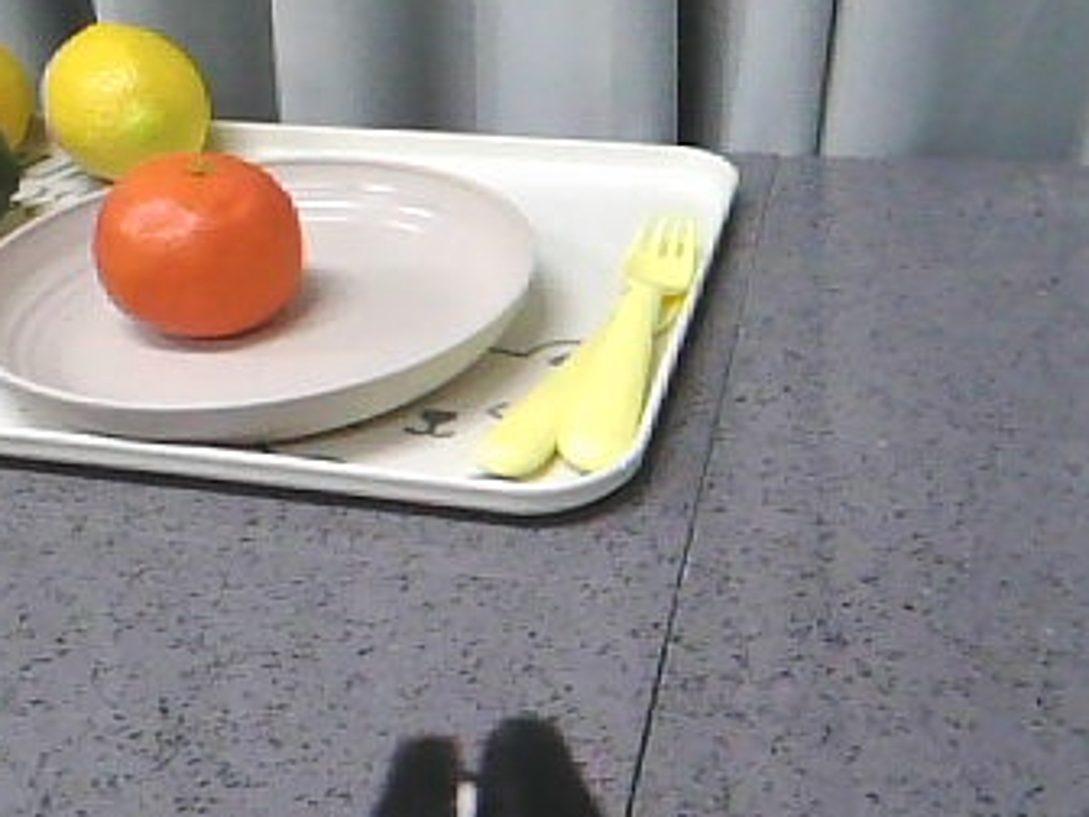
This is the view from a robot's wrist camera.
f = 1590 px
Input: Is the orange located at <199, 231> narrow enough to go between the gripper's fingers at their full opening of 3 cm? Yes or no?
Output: No
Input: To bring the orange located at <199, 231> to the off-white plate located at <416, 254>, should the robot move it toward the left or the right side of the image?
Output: Right
